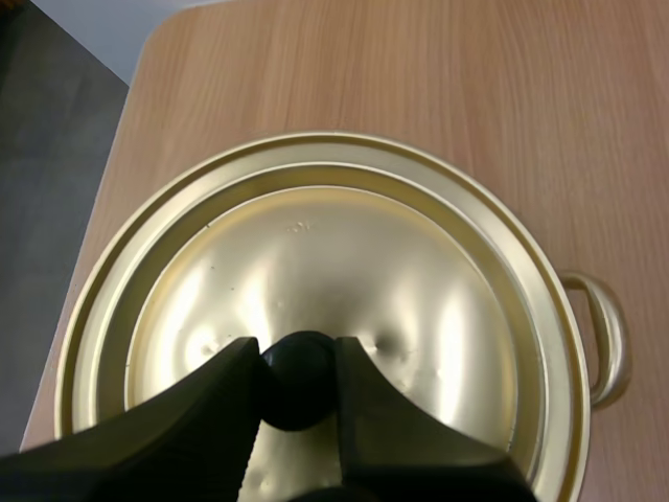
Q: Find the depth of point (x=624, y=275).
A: 221 mm.
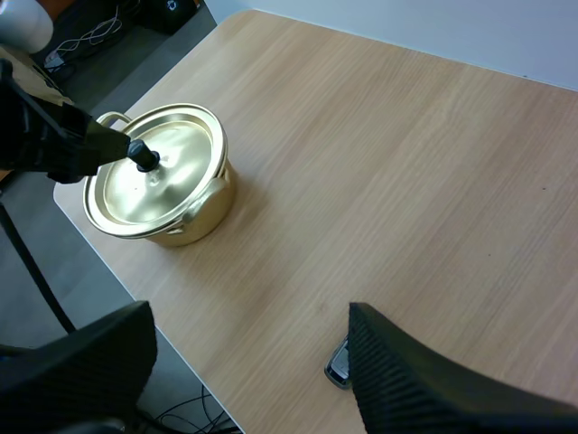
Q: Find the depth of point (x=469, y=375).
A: 70 mm.
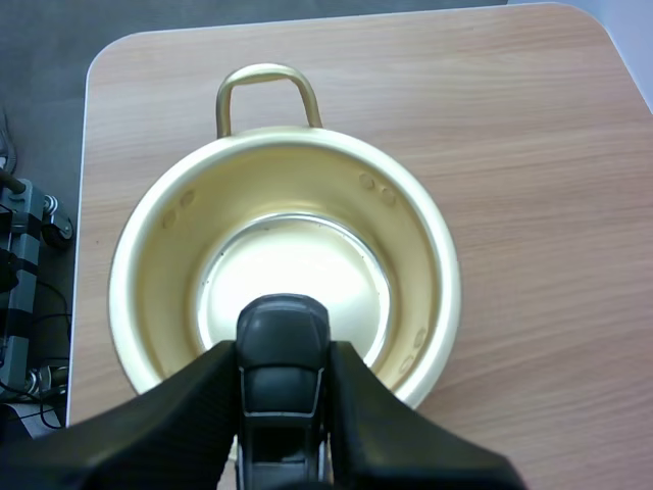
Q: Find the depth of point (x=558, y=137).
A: 310 mm.
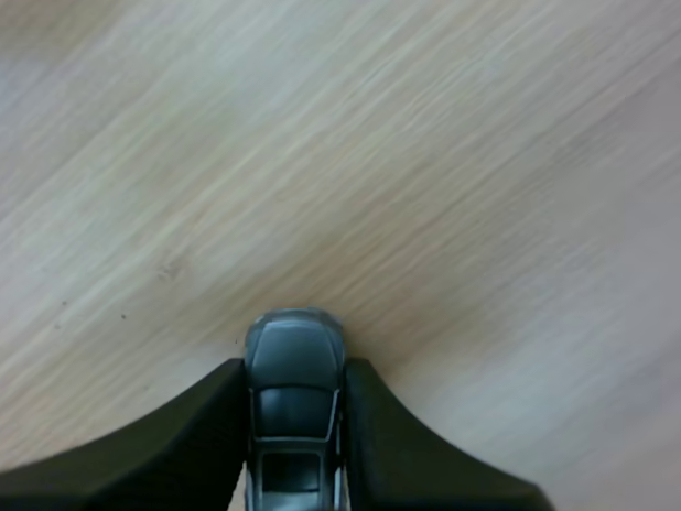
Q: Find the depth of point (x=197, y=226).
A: 122 mm.
